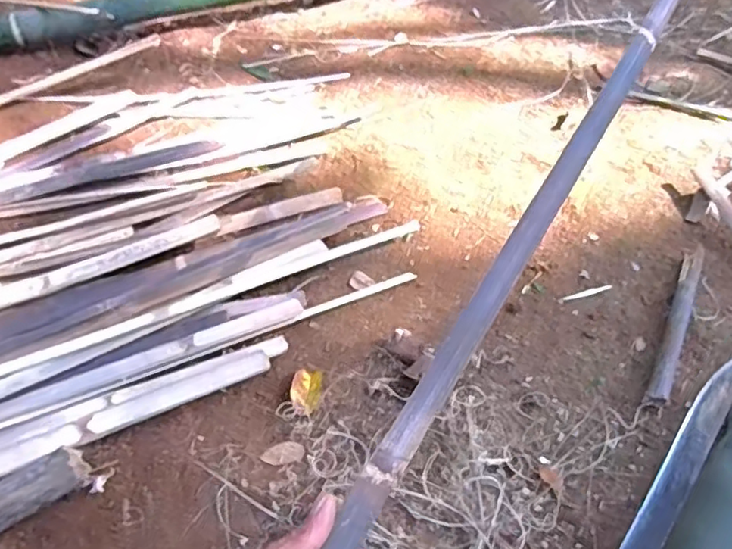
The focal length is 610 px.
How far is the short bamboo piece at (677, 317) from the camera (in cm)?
95.6
